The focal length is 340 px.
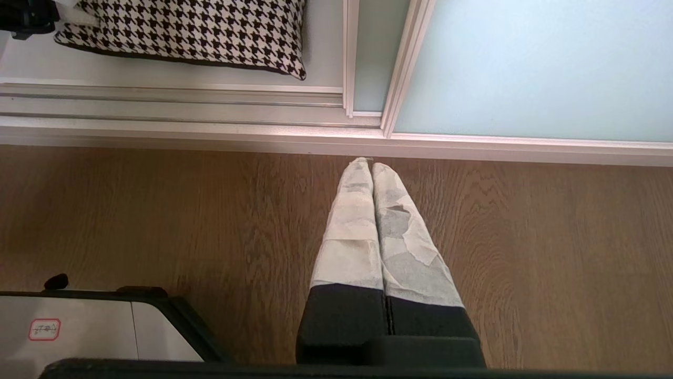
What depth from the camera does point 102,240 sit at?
64.9 cm

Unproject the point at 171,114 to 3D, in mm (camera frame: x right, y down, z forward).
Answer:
(-320, -146, 642)

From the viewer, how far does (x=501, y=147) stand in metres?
0.641

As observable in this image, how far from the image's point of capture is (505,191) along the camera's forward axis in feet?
2.211

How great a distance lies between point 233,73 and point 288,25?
0.145 meters

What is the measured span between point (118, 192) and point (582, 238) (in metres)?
0.922

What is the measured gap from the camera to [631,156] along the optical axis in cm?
65.6

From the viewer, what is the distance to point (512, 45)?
37.1 cm

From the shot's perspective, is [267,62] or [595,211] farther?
[595,211]

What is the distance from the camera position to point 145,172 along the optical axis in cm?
68.3

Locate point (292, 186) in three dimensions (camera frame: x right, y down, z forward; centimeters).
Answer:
(-9.5, -1.1, 67.7)

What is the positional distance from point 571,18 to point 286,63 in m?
0.405

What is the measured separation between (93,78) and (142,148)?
0.158 metres

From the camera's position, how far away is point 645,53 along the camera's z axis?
383 millimetres

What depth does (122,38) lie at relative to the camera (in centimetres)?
56.9

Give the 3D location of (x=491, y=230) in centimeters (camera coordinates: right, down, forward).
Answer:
(29.5, 7.5, 65.8)

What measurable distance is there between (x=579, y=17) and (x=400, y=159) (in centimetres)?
38.9

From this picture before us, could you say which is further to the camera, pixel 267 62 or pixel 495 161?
pixel 495 161

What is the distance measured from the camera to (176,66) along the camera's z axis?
25.73 inches

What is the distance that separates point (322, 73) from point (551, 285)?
592 mm
